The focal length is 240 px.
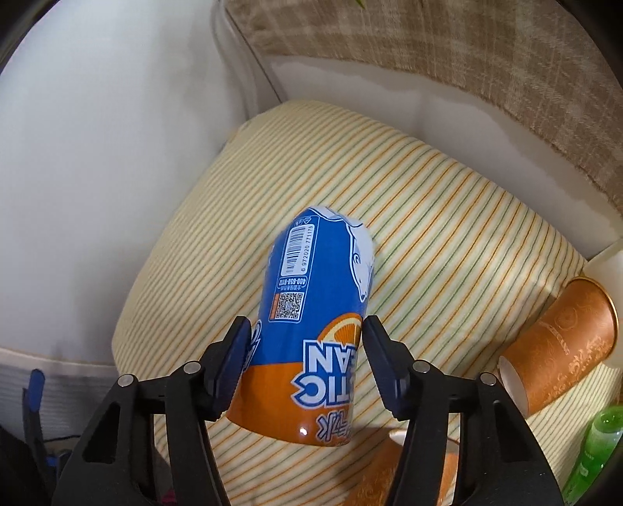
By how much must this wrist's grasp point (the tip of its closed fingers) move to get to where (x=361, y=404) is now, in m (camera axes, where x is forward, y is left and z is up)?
(0.011, -0.036, -0.064)

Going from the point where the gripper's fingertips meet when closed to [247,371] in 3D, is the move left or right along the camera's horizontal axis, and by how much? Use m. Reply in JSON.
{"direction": "left", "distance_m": 0.026}

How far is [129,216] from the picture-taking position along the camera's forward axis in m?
0.263

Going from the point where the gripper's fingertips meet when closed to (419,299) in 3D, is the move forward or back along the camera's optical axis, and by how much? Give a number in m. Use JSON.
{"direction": "forward", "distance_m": 0.023}

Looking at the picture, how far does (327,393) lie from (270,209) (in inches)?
6.78

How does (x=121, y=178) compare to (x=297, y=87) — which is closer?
(x=121, y=178)

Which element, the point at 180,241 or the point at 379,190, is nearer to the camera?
the point at 379,190

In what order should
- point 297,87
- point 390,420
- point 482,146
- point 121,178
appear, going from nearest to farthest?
point 390,420 → point 482,146 → point 121,178 → point 297,87

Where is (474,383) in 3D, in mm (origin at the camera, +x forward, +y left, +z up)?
(61, -59, -44)

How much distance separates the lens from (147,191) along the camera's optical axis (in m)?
0.267

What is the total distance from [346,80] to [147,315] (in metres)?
0.345

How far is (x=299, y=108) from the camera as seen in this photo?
10.27 inches

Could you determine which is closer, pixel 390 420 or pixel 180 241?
pixel 390 420

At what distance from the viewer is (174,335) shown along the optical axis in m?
0.207

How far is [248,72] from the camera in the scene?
0.818ft

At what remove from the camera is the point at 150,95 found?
18.8 cm

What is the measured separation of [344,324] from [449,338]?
0.095 m

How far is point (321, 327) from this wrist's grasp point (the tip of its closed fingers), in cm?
4.0

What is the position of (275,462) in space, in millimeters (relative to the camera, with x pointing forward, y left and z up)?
(140, 26, -164)

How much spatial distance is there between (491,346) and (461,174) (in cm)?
14.4

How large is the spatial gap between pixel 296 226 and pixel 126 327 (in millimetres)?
279

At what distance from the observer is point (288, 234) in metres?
0.117

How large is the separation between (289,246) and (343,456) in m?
0.154

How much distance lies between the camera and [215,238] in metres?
0.226

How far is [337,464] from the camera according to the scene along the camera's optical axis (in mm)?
128

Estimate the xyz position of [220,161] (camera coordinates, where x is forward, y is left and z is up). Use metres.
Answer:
(0.269, 0.109, 0.122)

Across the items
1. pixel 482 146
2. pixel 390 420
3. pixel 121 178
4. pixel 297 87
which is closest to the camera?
pixel 390 420
